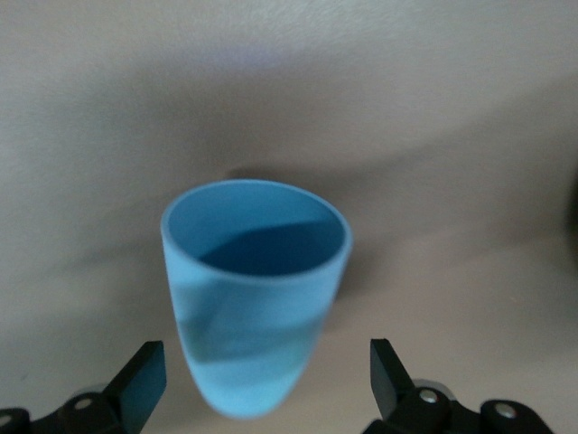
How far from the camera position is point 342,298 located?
0.21 metres

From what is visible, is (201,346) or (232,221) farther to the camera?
(232,221)

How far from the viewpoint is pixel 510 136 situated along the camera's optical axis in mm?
169

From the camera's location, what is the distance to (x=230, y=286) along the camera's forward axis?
120mm

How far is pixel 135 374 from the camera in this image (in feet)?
0.40

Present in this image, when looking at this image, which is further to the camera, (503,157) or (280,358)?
(503,157)

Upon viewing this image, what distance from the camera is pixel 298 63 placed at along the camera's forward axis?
152mm

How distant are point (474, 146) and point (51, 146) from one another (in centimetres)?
20.4

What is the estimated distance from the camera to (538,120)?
16.6cm

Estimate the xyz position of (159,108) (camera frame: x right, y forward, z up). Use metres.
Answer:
(-0.060, 0.158, 0.050)

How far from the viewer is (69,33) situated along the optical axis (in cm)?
14.4

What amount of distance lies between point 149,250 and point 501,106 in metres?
0.19

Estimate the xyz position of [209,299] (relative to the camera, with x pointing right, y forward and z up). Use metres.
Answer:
(-0.030, 0.126, -0.029)

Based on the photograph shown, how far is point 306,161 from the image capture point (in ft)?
0.56

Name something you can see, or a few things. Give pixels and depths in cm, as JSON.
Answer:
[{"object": "cup", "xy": [258, 290], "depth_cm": 12.0}]

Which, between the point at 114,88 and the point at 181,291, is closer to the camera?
the point at 181,291

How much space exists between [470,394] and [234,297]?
225 millimetres

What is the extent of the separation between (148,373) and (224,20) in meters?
0.14
